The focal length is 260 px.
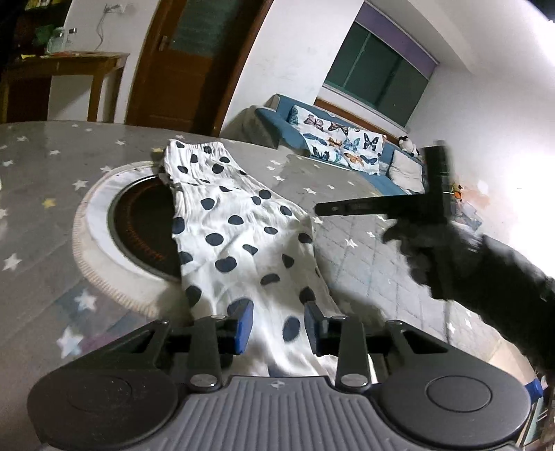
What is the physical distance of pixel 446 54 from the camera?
224.9 cm

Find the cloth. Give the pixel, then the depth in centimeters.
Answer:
(239,239), 31.1 centimeters

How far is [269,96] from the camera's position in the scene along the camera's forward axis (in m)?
2.037

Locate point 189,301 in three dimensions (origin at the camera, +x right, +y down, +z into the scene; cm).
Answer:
(-8.3, 5.2, 22.3)

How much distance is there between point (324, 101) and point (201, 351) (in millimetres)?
3013

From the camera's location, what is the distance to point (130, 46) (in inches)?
50.48

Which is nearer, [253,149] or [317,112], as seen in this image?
[253,149]

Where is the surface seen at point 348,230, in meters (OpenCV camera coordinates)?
(0.130, -0.029, 0.486)

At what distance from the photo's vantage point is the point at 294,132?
1596 millimetres

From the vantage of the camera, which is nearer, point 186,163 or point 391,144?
point 186,163

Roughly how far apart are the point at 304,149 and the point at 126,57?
1.532m

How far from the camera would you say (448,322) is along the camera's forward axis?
0.385m

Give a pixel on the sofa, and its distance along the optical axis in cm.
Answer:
(274, 115), 185.7 cm

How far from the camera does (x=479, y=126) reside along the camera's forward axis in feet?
7.631

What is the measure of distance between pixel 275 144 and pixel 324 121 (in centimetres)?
90.7

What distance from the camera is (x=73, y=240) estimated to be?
22.0cm

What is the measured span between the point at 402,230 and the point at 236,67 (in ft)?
6.884

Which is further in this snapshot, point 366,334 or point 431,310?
point 431,310

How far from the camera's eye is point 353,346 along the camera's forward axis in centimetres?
7.8
